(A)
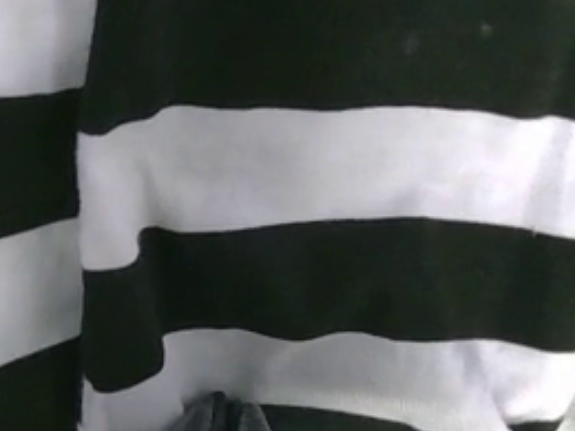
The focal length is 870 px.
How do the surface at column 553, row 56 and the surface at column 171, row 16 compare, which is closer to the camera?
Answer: surface at column 171, row 16
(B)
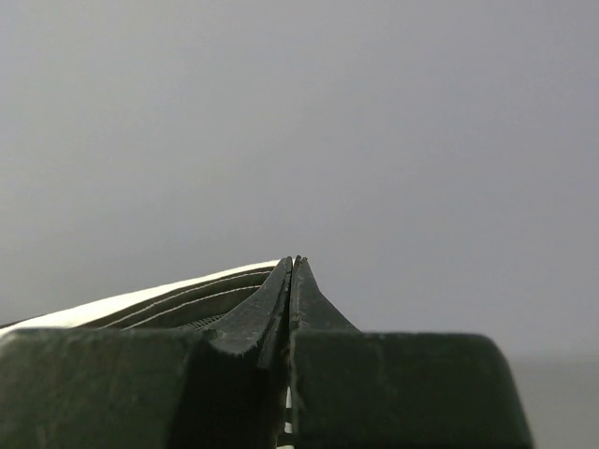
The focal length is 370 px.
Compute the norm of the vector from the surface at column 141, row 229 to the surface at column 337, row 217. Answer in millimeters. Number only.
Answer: 228
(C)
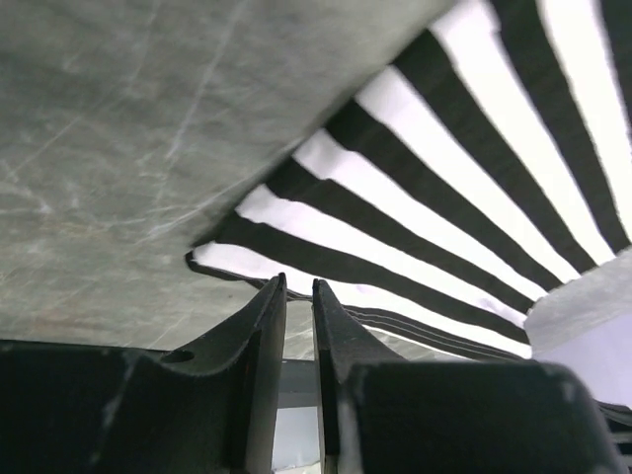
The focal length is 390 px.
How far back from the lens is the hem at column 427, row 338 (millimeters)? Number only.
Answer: 393
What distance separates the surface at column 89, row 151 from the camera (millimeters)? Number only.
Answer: 152
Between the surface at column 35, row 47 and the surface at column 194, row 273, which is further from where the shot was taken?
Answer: surface at column 194, row 273
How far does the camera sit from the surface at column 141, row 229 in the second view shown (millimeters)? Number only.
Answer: 412
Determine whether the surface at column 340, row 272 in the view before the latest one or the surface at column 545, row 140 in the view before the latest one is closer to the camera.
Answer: surface at column 545, row 140 in the view before the latest one
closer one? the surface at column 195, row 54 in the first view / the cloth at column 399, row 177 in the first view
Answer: surface at column 195, row 54 in the first view
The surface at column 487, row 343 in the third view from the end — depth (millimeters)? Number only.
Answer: 169
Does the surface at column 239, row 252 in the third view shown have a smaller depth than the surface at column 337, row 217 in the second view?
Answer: Yep
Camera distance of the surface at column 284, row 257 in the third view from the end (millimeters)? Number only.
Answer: 146
